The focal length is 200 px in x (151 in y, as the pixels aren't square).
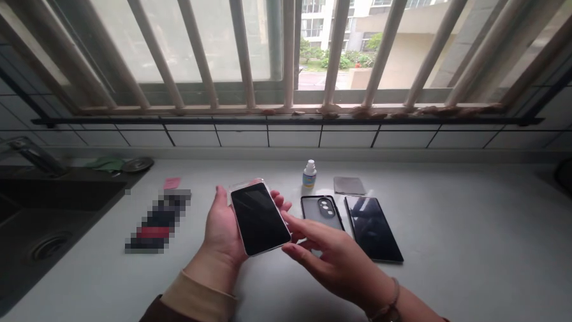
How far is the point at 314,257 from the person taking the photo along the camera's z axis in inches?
11.84

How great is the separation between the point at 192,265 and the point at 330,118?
479mm

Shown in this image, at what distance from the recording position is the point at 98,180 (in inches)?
22.30

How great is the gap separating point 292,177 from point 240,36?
47.0 cm

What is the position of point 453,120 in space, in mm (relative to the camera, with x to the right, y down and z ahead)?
(426, -139, 542)

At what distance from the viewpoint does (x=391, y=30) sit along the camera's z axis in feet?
1.219

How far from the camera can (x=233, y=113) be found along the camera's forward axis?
53.6 centimetres

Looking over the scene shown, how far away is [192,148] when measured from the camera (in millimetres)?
619

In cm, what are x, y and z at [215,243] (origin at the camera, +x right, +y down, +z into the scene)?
(-10.6, 16.0, 32.3)

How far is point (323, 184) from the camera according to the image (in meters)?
0.570

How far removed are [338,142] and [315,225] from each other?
1.215 feet

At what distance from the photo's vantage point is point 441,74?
0.695 m

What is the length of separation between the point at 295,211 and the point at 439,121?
1.557 feet

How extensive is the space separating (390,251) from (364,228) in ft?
0.199

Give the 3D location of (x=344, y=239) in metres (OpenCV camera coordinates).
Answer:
(0.077, 0.139, 0.307)

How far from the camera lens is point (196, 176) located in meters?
0.591

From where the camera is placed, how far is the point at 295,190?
1.818 ft
